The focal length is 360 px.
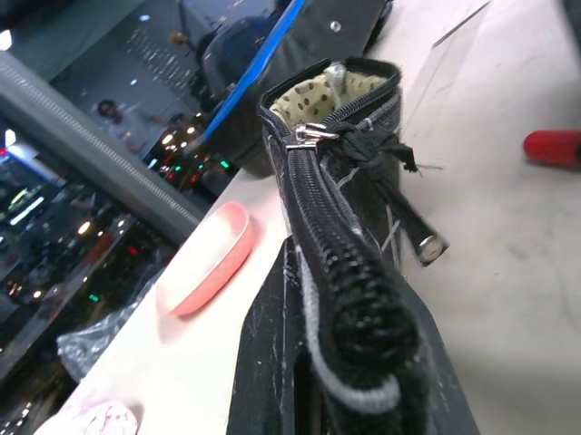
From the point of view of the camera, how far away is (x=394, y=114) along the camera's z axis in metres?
0.14

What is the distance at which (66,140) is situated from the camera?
2.434ft

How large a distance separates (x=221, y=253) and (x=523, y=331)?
0.35 metres

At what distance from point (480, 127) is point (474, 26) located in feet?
0.61

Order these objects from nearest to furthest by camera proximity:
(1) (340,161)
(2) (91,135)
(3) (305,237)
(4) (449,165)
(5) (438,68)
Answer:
1. (3) (305,237)
2. (1) (340,161)
3. (4) (449,165)
4. (5) (438,68)
5. (2) (91,135)

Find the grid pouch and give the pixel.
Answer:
[349,227]

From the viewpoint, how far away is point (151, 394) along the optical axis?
34.4 cm

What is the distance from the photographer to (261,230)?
423 mm

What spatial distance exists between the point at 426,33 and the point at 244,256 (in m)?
0.36

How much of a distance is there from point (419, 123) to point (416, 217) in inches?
9.24

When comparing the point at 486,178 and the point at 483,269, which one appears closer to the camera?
the point at 483,269

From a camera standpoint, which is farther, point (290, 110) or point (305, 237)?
point (290, 110)

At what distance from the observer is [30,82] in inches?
28.09

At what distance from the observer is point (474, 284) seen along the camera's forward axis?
0.17 meters

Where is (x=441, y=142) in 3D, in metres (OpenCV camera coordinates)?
(0.115, -0.059, 0.272)

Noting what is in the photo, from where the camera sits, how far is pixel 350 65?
0.643ft

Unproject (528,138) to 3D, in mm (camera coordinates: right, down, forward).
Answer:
(130, -45, 194)

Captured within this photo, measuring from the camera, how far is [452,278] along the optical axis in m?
0.18
